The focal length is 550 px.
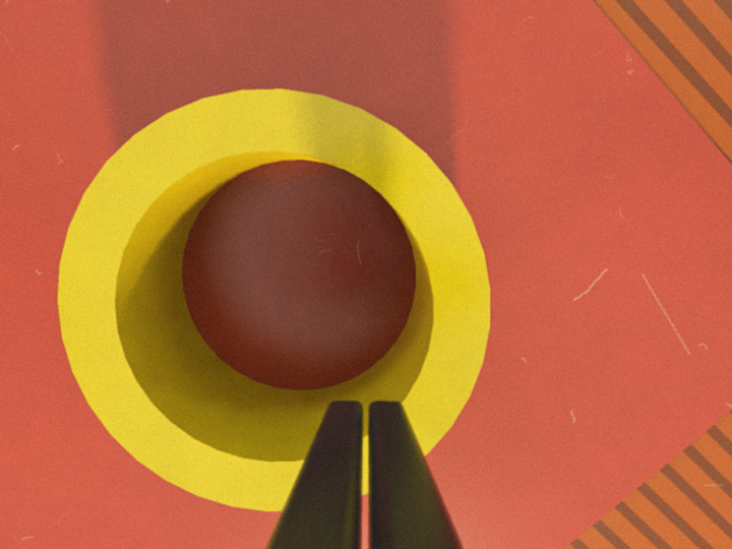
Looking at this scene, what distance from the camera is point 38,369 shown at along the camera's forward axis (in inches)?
7.23

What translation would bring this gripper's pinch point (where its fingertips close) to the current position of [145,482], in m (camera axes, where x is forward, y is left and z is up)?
(0.075, 0.076, -0.041)

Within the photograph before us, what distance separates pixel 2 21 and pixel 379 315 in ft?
0.478

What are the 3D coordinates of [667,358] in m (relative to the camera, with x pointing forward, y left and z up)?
(0.183, -0.100, -0.028)

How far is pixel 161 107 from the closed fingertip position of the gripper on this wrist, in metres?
0.117

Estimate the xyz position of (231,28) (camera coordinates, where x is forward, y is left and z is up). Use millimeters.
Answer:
(166, 41, 74)

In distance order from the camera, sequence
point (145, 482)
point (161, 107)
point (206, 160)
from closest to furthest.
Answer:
point (206, 160) < point (161, 107) < point (145, 482)

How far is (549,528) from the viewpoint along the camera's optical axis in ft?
0.633

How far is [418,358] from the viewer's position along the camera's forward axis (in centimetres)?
14.2

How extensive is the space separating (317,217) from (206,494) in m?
0.086

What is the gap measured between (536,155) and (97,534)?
19.7 centimetres

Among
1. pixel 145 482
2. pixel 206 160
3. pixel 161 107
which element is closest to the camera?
pixel 206 160

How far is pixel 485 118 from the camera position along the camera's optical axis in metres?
0.170

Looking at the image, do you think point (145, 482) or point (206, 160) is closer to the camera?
point (206, 160)

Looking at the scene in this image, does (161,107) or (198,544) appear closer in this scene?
(161,107)

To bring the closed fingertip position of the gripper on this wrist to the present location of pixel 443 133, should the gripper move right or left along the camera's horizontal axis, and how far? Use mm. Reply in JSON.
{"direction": "right", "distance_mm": 24}

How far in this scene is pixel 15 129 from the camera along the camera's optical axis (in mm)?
171

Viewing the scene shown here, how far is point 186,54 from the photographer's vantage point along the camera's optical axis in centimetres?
16.7

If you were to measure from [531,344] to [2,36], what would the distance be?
19.1 cm

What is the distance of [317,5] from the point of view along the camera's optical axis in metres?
0.165

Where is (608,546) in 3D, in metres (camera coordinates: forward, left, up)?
(0.195, -0.086, -0.097)

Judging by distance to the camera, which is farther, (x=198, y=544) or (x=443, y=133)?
(x=198, y=544)

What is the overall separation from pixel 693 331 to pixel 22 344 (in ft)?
0.727

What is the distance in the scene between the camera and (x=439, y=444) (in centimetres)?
18.8

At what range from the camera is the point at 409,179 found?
126mm

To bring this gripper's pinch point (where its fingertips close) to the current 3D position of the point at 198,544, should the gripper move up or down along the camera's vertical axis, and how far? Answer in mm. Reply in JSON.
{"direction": "down", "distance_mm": 64}

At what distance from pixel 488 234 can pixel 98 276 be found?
113 millimetres
